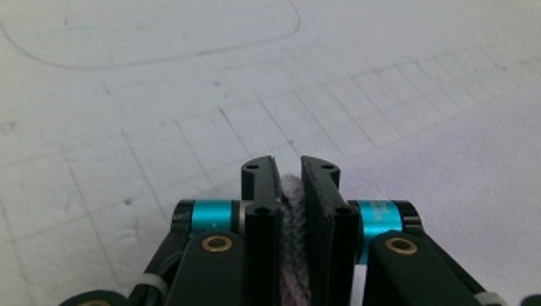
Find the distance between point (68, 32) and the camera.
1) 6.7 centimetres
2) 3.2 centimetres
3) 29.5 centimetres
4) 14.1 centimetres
4) 14.1 centimetres
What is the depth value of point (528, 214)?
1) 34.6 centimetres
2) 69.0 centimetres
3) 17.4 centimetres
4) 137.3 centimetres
3) 17.4 centimetres
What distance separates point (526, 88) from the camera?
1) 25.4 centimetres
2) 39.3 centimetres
1) 25.4 centimetres
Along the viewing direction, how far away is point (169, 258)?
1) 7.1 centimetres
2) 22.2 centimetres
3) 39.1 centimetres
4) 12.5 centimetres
1) 7.1 centimetres
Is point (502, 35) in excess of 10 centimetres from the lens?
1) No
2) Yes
2) Yes
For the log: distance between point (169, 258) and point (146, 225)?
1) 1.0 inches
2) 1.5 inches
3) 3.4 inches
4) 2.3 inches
2) 1.5 inches
